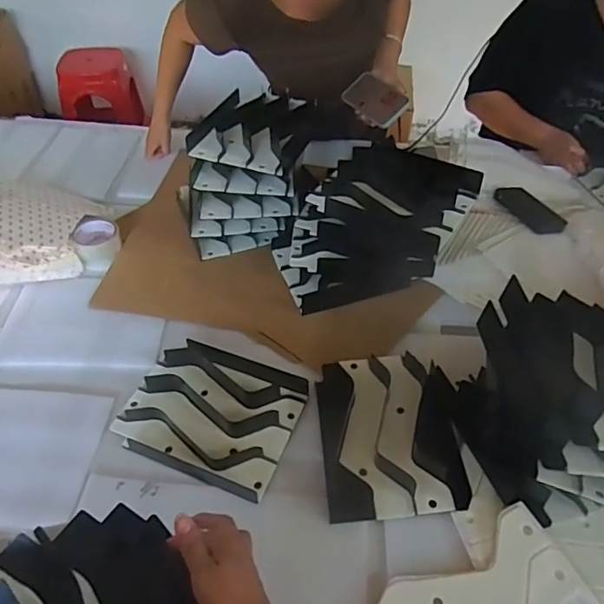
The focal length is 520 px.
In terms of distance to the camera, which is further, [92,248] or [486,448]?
[92,248]

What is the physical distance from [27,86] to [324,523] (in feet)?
8.369

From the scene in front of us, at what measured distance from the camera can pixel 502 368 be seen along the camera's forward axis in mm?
709

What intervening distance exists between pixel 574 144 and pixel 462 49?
1011mm

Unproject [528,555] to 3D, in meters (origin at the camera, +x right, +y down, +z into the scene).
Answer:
(0.273, 0.306, 0.631)

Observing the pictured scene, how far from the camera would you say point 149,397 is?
0.809 m

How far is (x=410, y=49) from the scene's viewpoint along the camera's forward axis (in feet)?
6.958

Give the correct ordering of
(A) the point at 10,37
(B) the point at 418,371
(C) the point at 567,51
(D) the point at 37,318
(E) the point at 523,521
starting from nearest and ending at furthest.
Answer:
(E) the point at 523,521
(B) the point at 418,371
(D) the point at 37,318
(C) the point at 567,51
(A) the point at 10,37

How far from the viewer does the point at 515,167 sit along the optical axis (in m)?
1.178

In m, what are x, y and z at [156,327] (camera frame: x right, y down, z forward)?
(-0.256, 0.045, 0.919)

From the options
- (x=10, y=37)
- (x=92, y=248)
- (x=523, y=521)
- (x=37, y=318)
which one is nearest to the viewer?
(x=523, y=521)

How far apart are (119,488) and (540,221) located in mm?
886

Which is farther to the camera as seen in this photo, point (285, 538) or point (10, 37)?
point (10, 37)

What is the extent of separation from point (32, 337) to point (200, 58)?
26.75 inches

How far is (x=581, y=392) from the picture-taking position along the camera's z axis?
581 millimetres

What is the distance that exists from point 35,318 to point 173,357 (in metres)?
0.283

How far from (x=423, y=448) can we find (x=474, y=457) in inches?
2.84

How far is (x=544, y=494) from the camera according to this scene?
64.0cm

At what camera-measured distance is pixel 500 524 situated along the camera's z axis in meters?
0.661

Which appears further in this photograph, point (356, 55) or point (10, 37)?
point (10, 37)

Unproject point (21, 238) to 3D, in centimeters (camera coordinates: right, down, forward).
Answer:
(-51.4, -11.7, 95.6)

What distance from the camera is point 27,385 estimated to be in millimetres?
851

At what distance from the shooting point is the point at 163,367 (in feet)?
2.773
